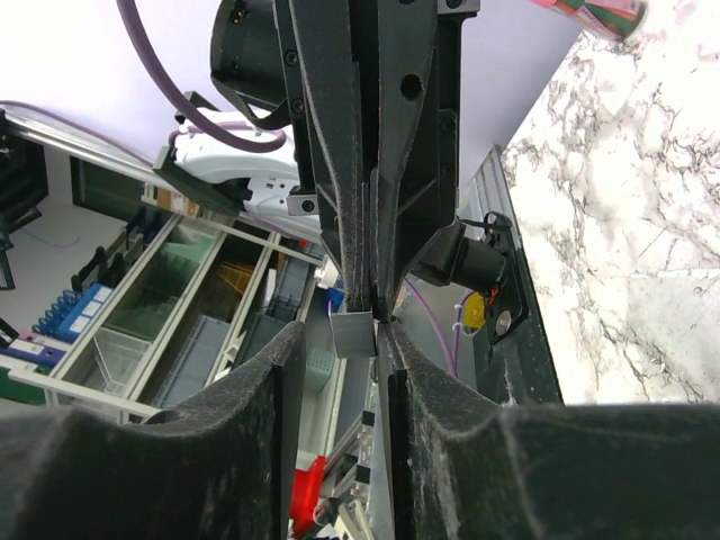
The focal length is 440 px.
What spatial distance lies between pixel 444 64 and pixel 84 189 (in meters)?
3.05

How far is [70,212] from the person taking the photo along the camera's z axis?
2675 millimetres

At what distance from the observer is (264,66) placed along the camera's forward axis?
0.803 feet

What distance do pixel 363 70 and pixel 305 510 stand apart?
1060 mm

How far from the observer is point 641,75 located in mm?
439

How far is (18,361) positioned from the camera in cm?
190.6

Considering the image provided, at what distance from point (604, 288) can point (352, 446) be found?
2.311ft

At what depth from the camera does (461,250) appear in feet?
1.84

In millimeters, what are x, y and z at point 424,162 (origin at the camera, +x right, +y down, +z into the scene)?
(26, -45, 183)

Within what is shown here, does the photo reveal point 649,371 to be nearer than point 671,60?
Yes

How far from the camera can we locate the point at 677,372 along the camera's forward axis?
29.4cm

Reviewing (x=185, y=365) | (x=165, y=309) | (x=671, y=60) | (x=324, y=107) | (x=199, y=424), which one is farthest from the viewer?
(x=165, y=309)

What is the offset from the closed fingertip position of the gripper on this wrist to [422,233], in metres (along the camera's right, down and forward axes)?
(0.032, -0.035, 0.038)

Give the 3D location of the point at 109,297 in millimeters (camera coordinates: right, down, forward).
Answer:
(-1284, 130, 2235)

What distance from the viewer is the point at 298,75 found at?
17.8cm

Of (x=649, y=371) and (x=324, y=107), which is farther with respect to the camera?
(x=649, y=371)

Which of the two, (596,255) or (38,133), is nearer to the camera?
(596,255)

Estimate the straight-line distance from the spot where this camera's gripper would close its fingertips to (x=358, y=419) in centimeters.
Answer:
82.7

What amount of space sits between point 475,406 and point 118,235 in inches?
116.63

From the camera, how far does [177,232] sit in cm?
275.8

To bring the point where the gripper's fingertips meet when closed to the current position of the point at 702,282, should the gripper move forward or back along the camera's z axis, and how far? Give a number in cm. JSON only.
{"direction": "forward", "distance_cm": 15.0}

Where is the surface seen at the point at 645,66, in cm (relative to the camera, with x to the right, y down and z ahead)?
(28.4, -20.5, 43.8)

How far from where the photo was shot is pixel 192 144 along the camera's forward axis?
0.44 meters

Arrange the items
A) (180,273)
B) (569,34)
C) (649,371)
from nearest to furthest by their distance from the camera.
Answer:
(649,371)
(569,34)
(180,273)

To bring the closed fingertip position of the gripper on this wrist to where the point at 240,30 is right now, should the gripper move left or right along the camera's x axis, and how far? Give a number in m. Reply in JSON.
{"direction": "left", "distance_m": 0.059}

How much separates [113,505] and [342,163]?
0.400 ft

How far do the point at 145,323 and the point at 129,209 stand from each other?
848mm
